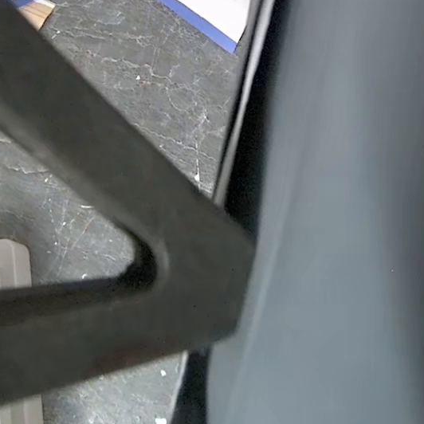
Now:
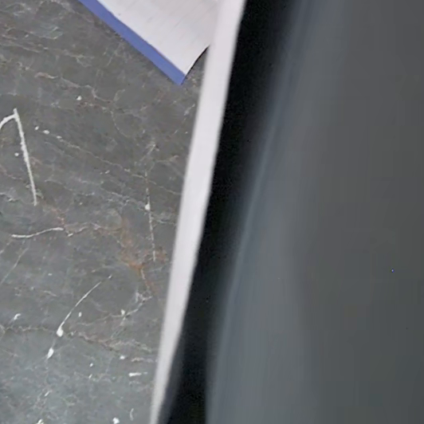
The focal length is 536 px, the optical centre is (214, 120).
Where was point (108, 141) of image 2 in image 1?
[163, 116]
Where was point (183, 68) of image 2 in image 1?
[234, 35]
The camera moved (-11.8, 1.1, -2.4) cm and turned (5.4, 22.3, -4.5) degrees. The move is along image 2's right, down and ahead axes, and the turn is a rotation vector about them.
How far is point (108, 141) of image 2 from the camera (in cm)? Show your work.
In image 1: (163, 116)
Lens distortion: small
With the camera's turn undone = (163, 116) rotated by (-5.4, -22.3, 4.5) degrees = (-70, 156)
Shift in x = -70 - 108 = -178 px
Pixels from centre = -70 - 214 = -284 px
Depth = (focal length * move right - pixels from centre * move ahead) / shift = (536 * (-11.8) - (-284) * (-2.4)) / (-178) = (-6324.8 - 681.6) / (-178) = -7006.4 / (-178) = 39.4 cm
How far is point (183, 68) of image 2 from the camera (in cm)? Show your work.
In image 1: (234, 35)
Lens distortion: small, but non-square pixels can throw off triangulation
Depth by eye ≈ 42.6 cm
